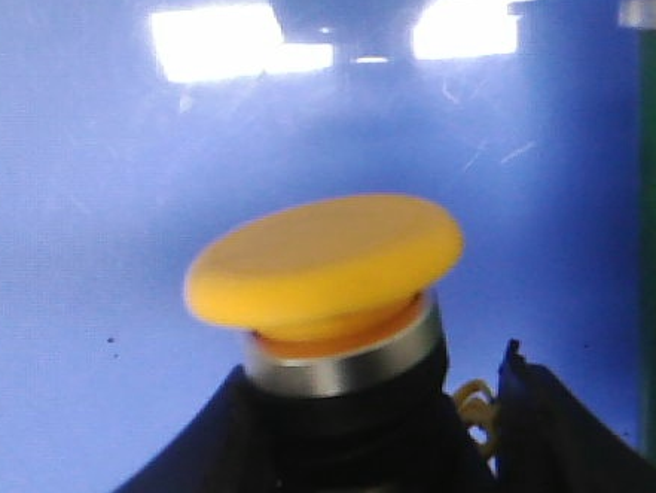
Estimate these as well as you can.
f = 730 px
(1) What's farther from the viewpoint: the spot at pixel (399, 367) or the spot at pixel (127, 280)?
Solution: the spot at pixel (127, 280)
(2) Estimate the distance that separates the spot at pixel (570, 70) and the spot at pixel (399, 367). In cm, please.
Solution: 8.6 centimetres
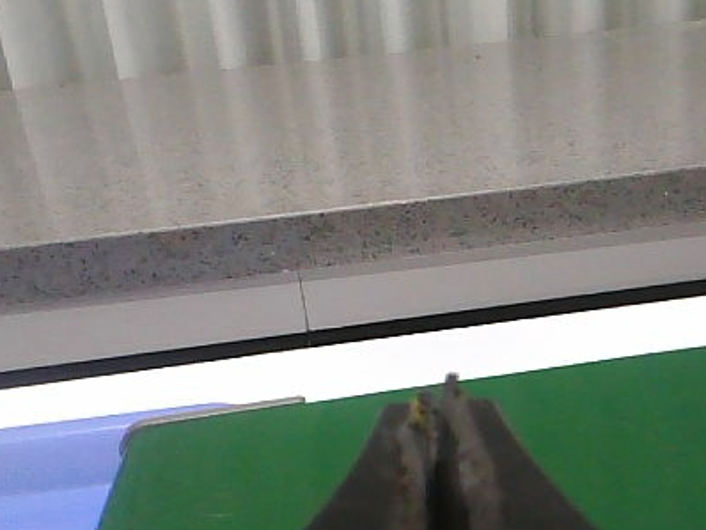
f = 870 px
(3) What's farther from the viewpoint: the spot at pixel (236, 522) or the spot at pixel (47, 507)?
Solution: the spot at pixel (47, 507)
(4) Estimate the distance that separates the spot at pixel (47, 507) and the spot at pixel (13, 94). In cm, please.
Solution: 75.0 centimetres
